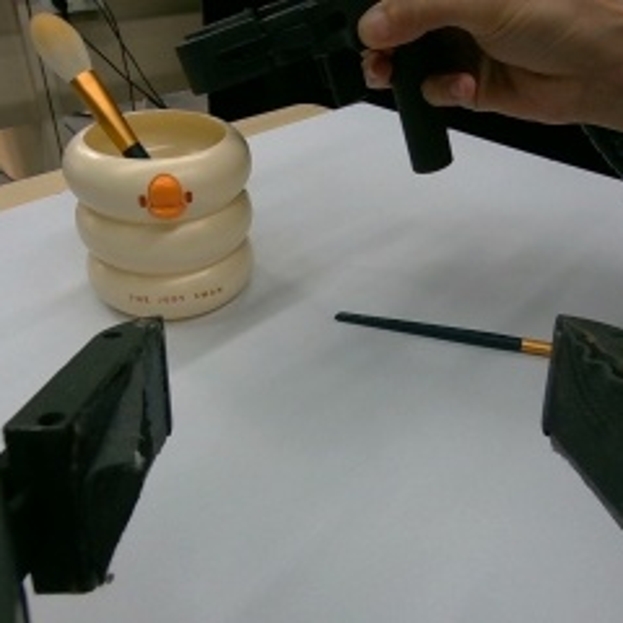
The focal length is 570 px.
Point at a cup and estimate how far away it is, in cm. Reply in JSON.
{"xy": [162, 206], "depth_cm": 28.3}
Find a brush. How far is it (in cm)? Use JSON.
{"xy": [55, 40], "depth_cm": 30.4}
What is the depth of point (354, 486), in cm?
24.9
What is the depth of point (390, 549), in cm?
22.5
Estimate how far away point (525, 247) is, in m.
0.430
